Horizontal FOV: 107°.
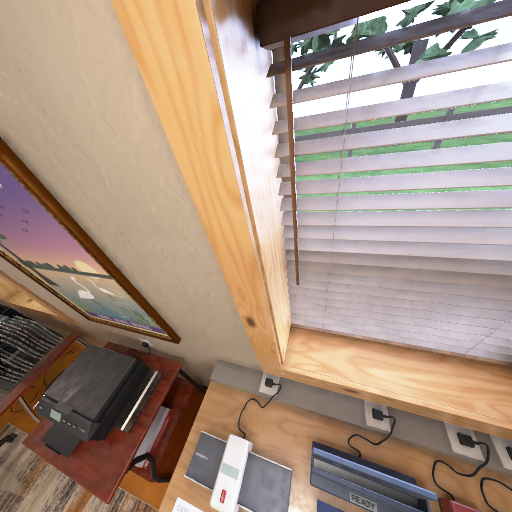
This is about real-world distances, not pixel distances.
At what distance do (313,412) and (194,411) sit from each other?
1.113 m

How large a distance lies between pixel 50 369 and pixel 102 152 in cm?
314.5

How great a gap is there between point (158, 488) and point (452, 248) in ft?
7.276

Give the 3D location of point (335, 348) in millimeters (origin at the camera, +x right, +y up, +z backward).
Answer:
(354, -412, -841)

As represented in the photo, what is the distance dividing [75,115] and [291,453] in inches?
47.82

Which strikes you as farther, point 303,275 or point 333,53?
point 303,275

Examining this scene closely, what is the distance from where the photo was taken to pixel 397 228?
50.8 centimetres

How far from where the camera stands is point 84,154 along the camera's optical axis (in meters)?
0.375

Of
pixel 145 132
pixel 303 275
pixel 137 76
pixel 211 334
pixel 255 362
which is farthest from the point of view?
pixel 255 362

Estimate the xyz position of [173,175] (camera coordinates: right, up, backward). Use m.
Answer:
(-0.152, 0.148, -0.348)

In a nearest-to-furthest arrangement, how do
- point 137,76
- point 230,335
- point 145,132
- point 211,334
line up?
point 137,76 → point 145,132 → point 230,335 → point 211,334

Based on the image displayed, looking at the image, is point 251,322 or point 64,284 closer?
point 251,322

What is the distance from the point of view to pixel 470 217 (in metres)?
0.431

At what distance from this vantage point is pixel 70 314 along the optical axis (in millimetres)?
1387

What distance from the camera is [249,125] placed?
31.1 cm

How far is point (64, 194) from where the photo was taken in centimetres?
47.7

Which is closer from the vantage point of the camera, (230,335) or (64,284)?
(230,335)

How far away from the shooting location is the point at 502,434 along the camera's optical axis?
2.039 ft

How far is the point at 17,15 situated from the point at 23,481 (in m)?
2.855

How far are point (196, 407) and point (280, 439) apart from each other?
1001 millimetres

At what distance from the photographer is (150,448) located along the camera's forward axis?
116.1 centimetres

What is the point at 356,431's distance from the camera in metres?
0.777

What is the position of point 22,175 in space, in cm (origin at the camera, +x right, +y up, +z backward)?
(-54.2, 18.7, -43.8)
